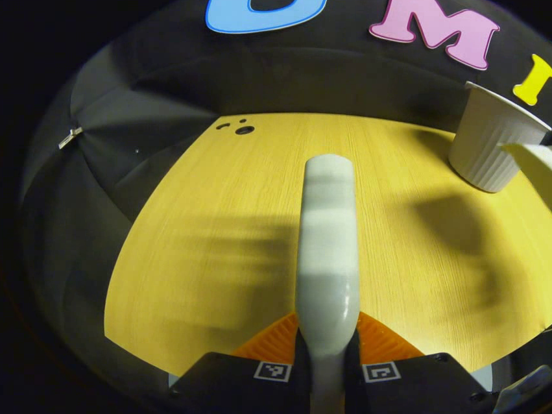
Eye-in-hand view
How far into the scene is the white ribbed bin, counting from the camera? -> 22.6 cm
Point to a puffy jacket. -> Not in frame
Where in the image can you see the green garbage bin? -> No green garbage bin in view
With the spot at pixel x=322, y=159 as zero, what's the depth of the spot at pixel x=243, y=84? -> 37.4 cm
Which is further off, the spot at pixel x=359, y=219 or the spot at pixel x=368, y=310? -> The spot at pixel x=359, y=219
